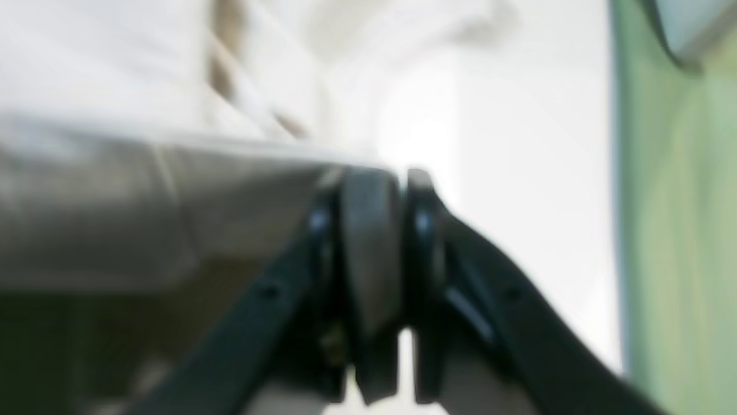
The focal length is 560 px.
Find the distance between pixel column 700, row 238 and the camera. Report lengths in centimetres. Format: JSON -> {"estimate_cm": 29.7}
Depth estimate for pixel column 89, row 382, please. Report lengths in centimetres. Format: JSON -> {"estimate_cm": 16.8}
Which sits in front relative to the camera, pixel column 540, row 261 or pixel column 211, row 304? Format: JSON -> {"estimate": "pixel column 211, row 304"}
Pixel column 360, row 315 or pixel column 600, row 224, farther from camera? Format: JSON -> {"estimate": "pixel column 600, row 224"}
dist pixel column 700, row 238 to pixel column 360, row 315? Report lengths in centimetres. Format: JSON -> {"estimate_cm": 27.1}
